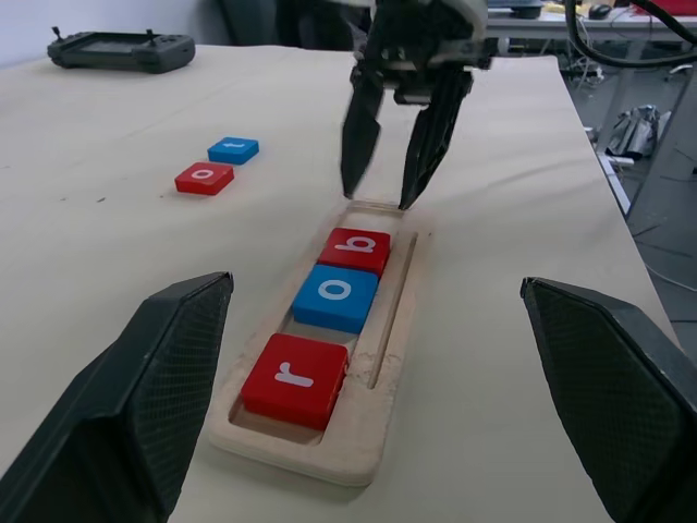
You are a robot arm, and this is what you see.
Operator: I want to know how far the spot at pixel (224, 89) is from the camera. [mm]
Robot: 535
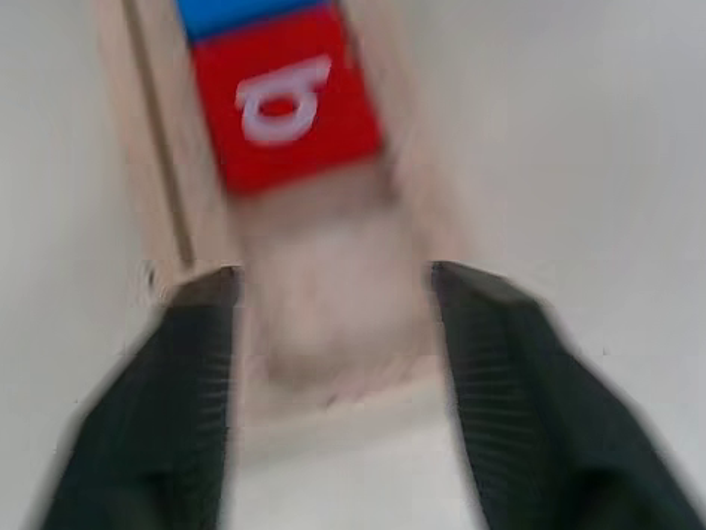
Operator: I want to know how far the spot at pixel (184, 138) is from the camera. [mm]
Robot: 118
